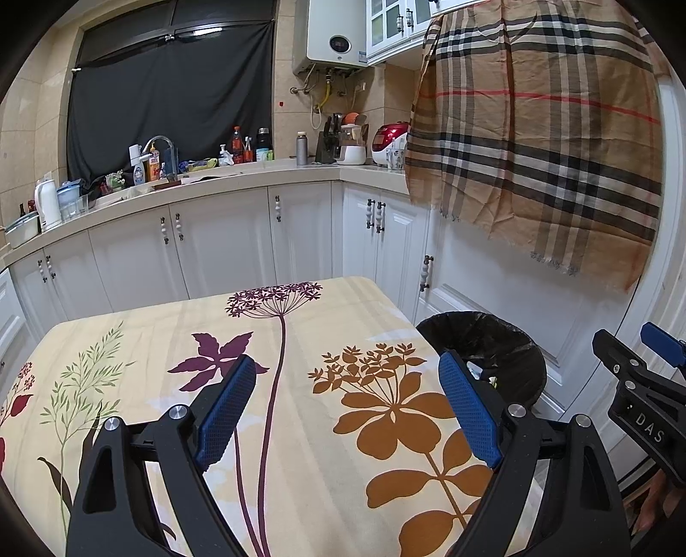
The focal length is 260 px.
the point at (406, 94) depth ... 1216 millimeters
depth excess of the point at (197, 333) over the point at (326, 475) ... 161 millimeters
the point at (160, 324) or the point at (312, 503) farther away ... the point at (160, 324)
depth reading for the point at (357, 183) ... 1036 millimeters
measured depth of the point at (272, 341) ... 336 millimeters
